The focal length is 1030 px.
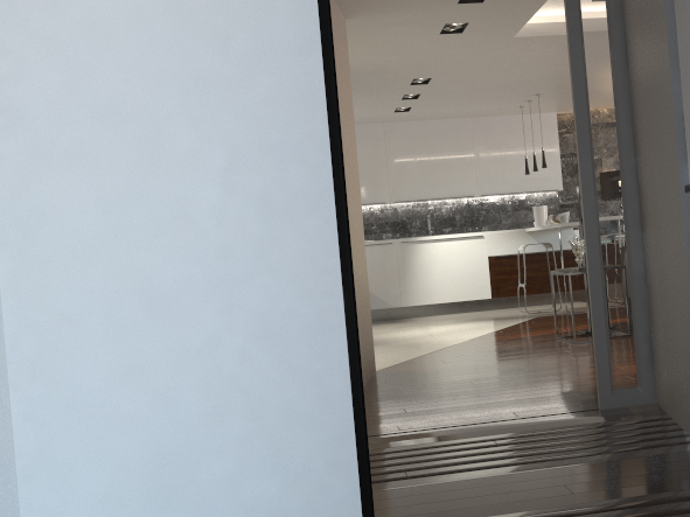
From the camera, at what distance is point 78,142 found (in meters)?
2.49

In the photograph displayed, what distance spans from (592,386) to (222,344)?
11.3 ft

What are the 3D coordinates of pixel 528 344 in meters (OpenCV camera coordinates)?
(1.46, 0.70, 8.14)

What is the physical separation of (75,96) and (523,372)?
443 centimetres

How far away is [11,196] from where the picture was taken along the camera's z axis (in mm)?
2484

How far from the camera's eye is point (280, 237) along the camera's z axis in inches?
98.6

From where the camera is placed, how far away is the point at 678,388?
4084 millimetres

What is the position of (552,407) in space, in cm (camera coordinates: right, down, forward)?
(101, 74, 496)

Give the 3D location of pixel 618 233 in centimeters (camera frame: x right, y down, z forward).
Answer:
(130, -12, 477)

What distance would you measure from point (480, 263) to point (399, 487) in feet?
30.8

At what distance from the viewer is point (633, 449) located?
12.4ft

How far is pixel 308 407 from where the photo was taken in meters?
2.51

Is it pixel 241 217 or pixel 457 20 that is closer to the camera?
pixel 241 217

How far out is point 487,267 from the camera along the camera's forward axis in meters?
12.9

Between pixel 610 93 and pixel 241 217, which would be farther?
pixel 610 93

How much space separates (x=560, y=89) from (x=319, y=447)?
9.39 metres

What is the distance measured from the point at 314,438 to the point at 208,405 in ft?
0.85

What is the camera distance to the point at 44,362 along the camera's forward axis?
2487 mm

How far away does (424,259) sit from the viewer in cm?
1284

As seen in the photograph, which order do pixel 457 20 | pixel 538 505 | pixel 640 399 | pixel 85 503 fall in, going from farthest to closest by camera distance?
pixel 457 20, pixel 640 399, pixel 538 505, pixel 85 503

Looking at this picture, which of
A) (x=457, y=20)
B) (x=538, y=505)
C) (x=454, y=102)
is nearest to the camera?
(x=538, y=505)

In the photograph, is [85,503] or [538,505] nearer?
[85,503]

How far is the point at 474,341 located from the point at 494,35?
2.62 m
